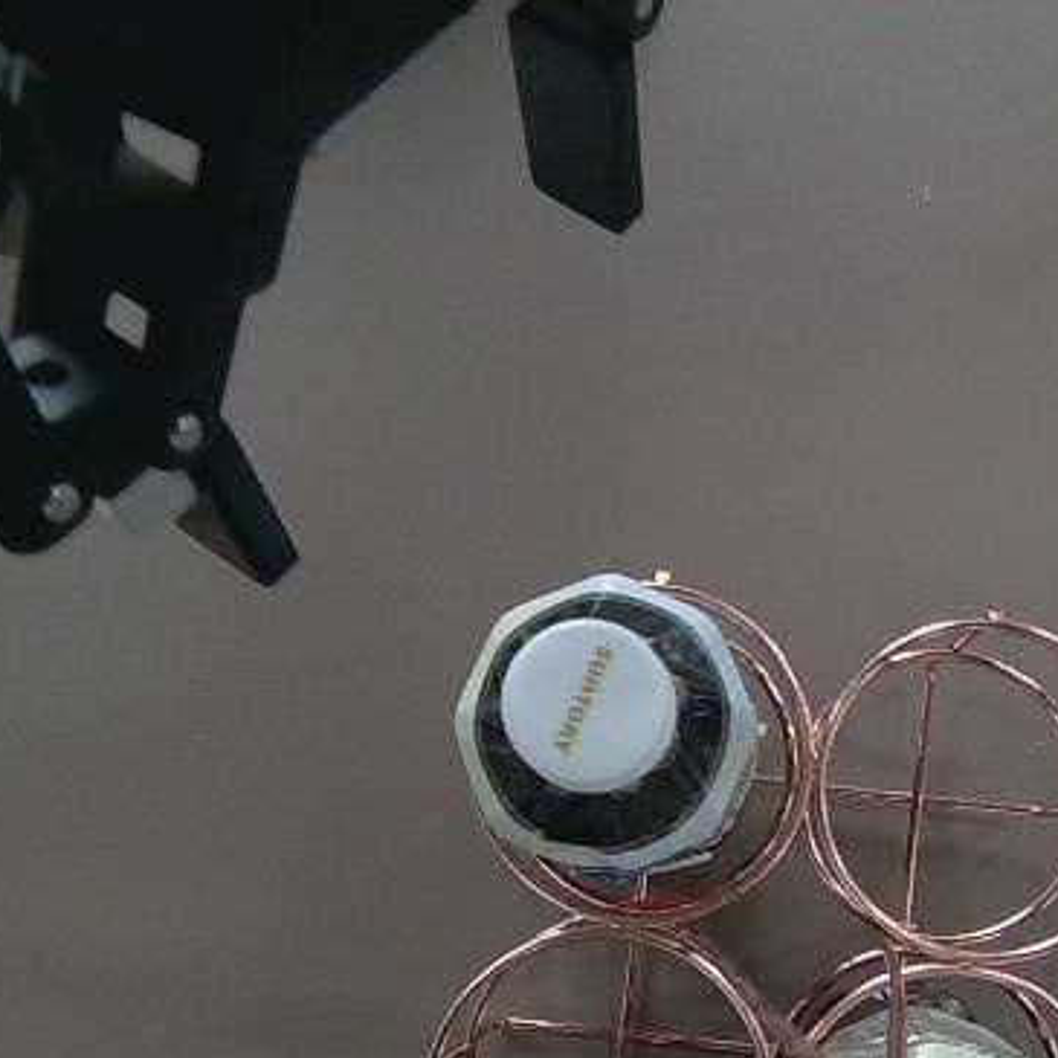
width of the white cap at (x=589, y=697):
1.4 in
camera-to-white cap at (x=589, y=697) distance:
10.3 in
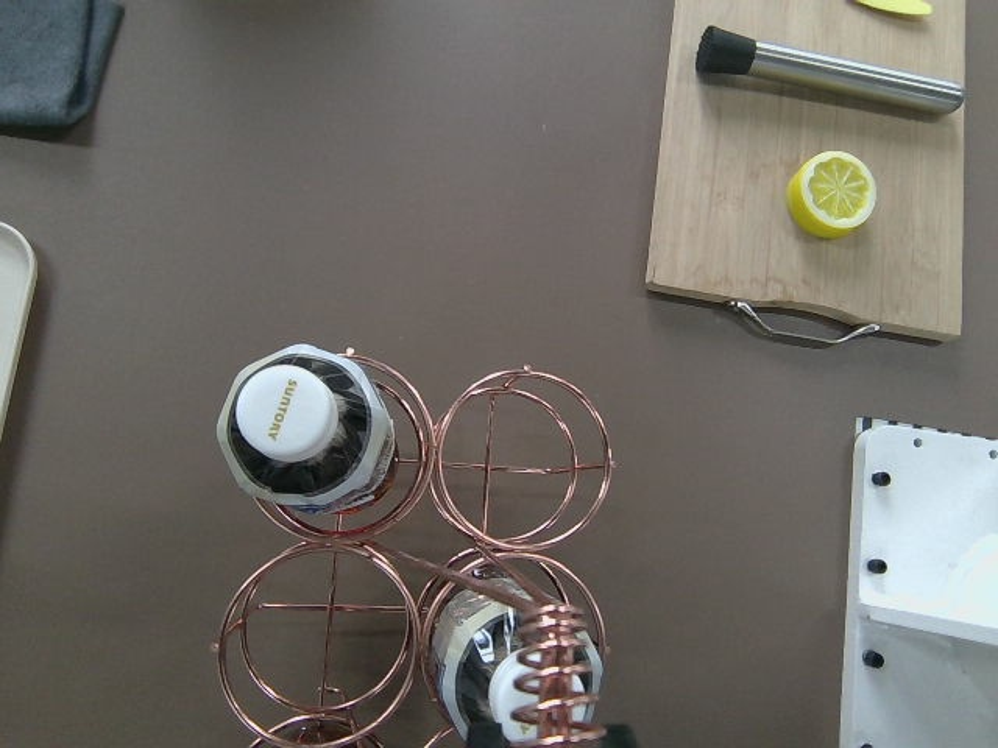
camera-to-white cap at (x=286, y=409) distance:
10.5 in
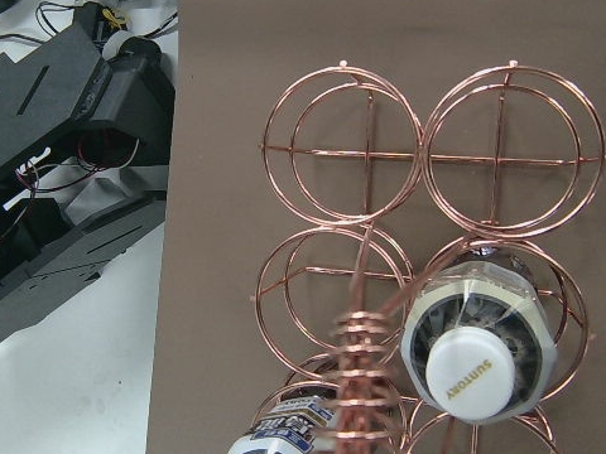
camera-to-white cap at (x=470, y=365) distance:
9.1 in
